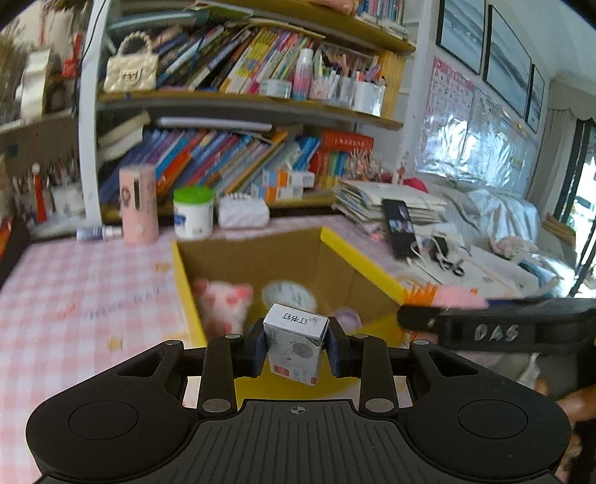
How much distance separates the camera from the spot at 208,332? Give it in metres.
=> Close to 0.295 m.
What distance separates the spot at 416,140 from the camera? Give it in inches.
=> It's about 50.7 in away.
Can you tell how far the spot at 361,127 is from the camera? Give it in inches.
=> Its depth is about 41.6 in.
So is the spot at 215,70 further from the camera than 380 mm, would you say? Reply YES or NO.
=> YES
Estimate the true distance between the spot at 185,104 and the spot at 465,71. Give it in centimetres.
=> My estimate is 160.6 cm.
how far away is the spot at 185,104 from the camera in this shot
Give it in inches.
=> Close to 24.1 in.
